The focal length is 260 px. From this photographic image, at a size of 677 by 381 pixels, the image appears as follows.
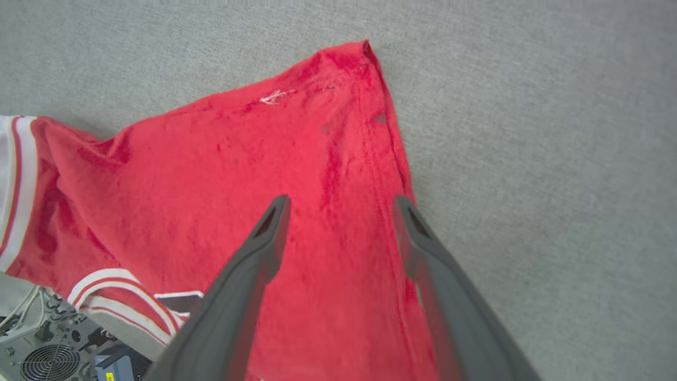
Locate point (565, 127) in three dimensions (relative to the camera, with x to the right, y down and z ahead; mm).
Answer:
(155, -41, 170)

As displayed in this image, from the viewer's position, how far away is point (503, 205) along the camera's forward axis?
17.3 centimetres

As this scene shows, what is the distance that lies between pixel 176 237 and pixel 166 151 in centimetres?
6.8

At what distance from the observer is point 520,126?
0.17m

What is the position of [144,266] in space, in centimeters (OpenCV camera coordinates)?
(-14.1, 5.8, 18.5)

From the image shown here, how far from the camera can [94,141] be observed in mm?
206

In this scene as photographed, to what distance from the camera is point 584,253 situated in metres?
0.17

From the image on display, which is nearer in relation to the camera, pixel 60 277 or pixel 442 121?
pixel 442 121

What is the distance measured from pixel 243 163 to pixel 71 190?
0.14m

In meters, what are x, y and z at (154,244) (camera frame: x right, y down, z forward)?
(-0.137, 0.042, 0.191)

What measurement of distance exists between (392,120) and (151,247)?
199 millimetres

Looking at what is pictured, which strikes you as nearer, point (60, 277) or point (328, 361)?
point (328, 361)

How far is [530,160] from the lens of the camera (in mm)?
172

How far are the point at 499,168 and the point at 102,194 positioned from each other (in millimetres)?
294

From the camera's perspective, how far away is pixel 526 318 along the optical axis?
0.17m

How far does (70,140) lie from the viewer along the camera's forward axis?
7.64 inches

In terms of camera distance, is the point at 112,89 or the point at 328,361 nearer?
the point at 328,361

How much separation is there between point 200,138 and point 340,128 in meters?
0.11

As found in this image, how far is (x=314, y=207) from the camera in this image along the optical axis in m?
0.18

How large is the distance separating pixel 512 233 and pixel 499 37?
0.14 meters

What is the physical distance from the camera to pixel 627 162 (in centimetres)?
16.5
